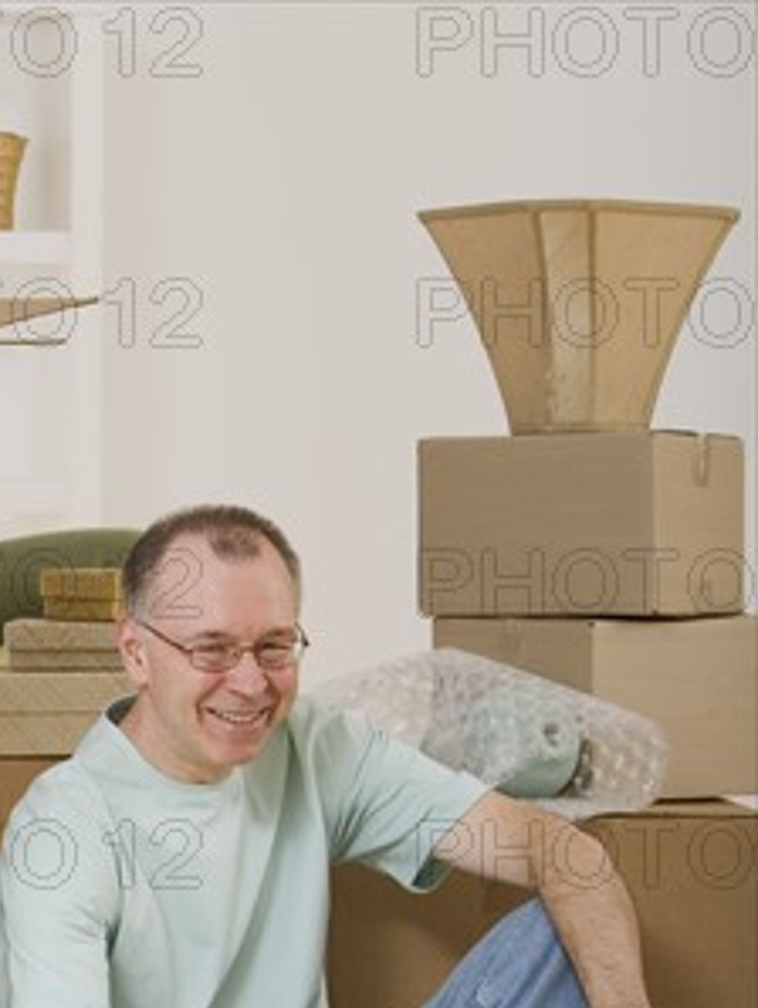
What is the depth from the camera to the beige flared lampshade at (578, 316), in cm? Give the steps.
Edge pixels: (419, 220), (738, 220)
True size parallel to the image plane ~ 32.6 cm
Size in the image = 738 - 419 = 319 px
Focal length ~ 7080 px
Depth = focal length * true size / size in the image = 7080 * 32.6 / 319 = 723.5 cm
